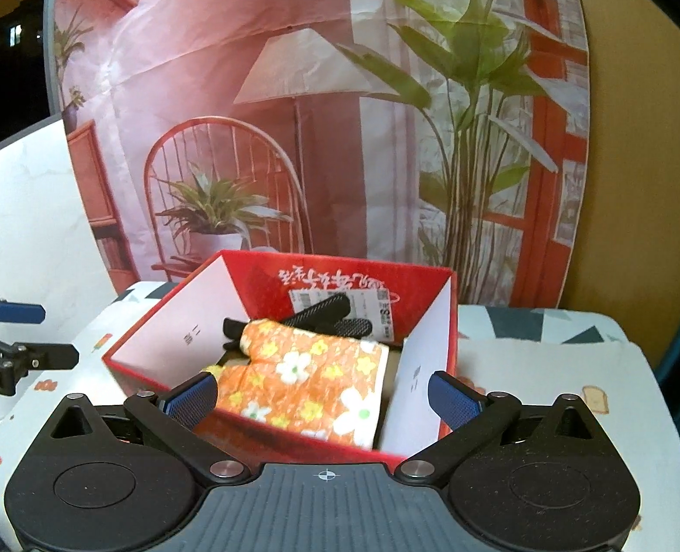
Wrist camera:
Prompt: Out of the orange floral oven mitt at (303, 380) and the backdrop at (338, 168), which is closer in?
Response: The orange floral oven mitt.

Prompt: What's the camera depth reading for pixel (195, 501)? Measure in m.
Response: 0.043 m.

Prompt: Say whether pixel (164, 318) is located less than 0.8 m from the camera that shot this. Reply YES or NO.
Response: YES.

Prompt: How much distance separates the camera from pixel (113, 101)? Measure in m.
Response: 0.564 m.

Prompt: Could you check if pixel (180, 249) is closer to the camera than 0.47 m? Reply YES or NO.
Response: NO.

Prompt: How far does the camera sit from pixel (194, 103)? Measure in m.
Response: 0.537 m.

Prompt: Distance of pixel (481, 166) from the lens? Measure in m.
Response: 0.482 m.

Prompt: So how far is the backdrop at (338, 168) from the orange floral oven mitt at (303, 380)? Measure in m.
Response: 0.376 m.

